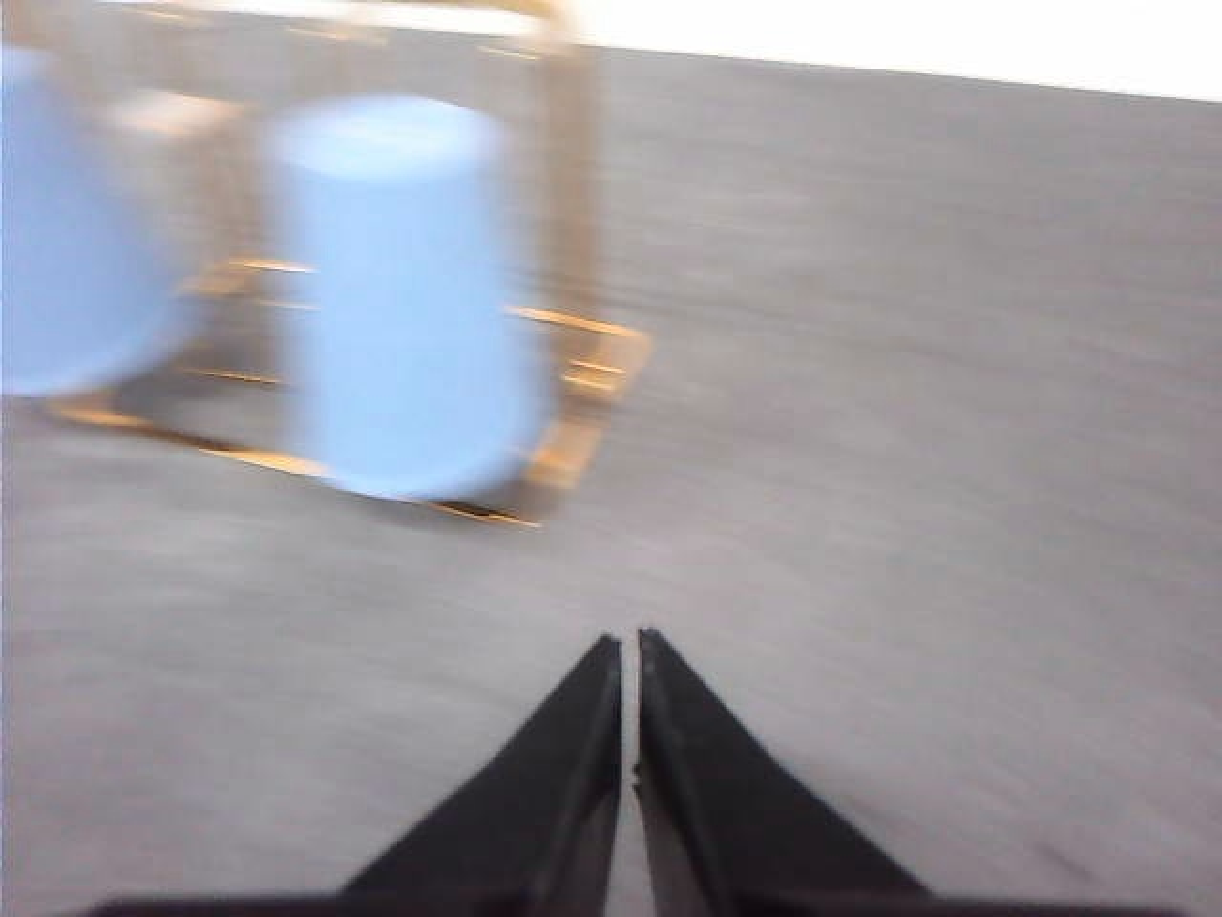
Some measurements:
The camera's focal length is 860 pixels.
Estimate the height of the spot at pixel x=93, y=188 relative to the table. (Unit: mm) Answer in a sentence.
Its height is 104 millimetres.
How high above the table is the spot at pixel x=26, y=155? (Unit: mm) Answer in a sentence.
It's 123 millimetres up.
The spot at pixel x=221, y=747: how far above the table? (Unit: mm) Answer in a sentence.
It's 0 millimetres up.
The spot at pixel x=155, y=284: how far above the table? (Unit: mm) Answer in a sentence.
Its height is 64 millimetres.
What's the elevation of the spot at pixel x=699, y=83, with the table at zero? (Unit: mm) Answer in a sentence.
Its height is 0 millimetres.
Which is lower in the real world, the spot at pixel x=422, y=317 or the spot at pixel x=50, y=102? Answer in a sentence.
The spot at pixel x=422, y=317 is lower.
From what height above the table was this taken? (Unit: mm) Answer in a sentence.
It's 252 millimetres up.
